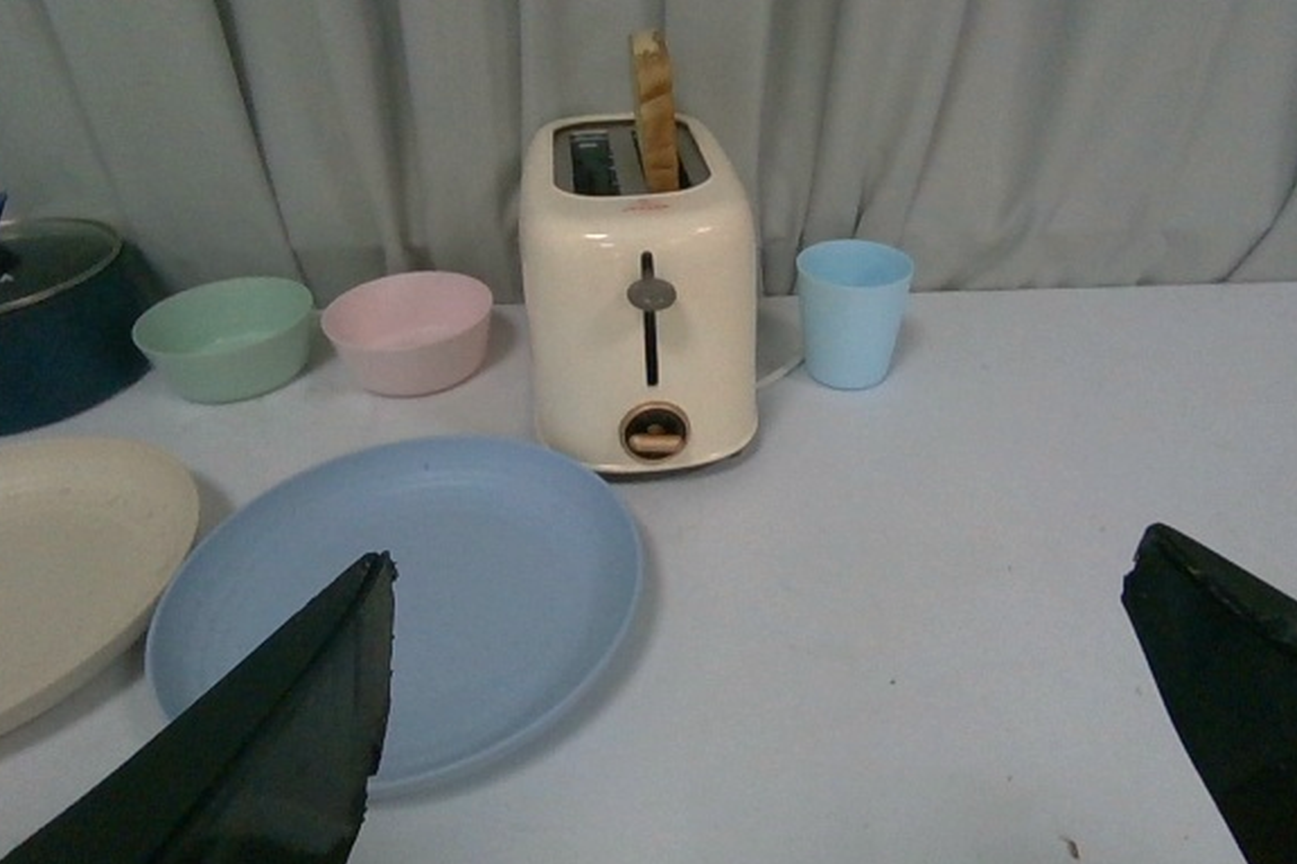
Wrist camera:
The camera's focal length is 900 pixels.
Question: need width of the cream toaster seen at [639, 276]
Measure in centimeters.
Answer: about 12.8 centimeters

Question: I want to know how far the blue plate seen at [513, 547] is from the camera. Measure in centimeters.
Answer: about 48.2 centimeters

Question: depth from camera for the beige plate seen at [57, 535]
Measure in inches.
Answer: about 19.4 inches

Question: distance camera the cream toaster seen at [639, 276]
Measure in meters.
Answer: about 0.463 meters

